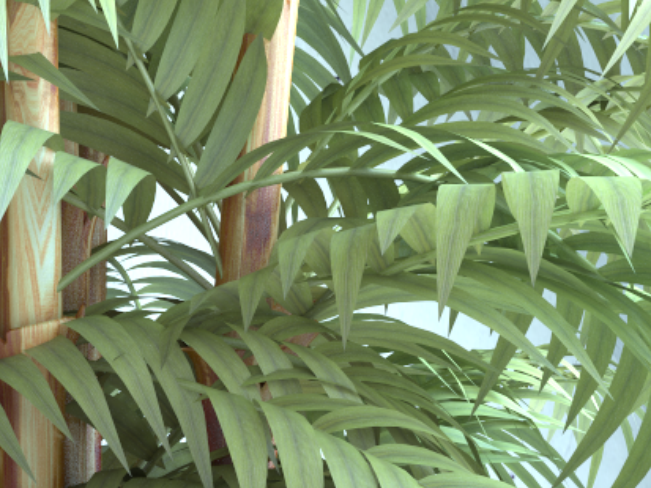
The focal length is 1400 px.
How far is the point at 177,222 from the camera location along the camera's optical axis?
1752 mm

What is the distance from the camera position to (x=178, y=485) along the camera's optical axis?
485mm

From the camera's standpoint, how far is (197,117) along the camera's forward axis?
54cm

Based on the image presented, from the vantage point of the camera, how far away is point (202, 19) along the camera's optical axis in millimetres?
526

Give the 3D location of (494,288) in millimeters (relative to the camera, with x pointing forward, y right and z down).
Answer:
(502, 61, 16)

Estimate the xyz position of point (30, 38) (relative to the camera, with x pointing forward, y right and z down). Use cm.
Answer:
(50, -10, -7)

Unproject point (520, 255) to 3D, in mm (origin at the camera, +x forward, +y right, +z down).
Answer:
(517, 73, 4)

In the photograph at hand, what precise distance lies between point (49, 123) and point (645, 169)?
22 cm

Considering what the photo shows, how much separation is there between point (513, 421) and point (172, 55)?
295 mm

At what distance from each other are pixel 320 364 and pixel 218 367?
0.12 ft

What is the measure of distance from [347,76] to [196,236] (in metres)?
0.97

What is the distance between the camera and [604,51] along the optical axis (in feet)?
2.49

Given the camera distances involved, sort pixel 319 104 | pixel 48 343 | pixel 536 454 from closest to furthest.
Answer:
pixel 48 343, pixel 319 104, pixel 536 454

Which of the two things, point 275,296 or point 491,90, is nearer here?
point 275,296

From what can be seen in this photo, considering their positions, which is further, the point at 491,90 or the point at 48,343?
the point at 491,90

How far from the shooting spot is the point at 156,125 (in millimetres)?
548

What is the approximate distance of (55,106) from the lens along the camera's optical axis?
0.51 metres

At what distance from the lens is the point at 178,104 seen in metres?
0.61

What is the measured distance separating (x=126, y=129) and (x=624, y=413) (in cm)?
25

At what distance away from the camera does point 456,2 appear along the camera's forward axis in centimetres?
69

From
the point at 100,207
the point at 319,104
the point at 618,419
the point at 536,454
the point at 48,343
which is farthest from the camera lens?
the point at 536,454

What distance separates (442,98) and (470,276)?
0.18m

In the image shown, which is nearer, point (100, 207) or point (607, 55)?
point (100, 207)
